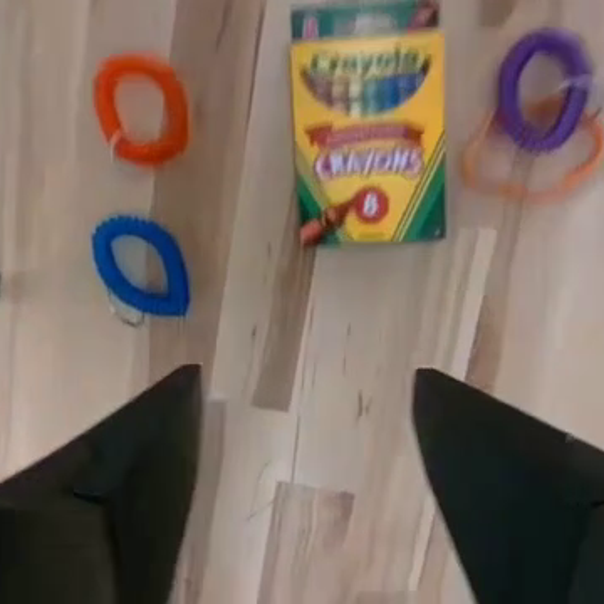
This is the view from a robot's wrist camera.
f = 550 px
Q1. The orange coil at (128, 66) lands on which side, right or left, if the image is flipped top-to-bottom?
Options: right | left
A1. left

Q2. Poking the orange coil so it moves toward the image's vertical centre line: right or left side?
Options: right | left
A2. left

